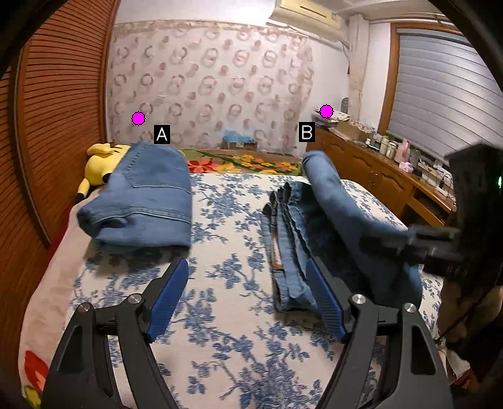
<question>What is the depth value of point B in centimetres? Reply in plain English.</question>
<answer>I'd estimate 188 cm.</answer>
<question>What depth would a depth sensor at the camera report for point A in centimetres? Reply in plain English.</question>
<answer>Around 159 cm.</answer>
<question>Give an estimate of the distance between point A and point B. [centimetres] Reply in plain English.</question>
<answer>Best guess: 202 cm.</answer>
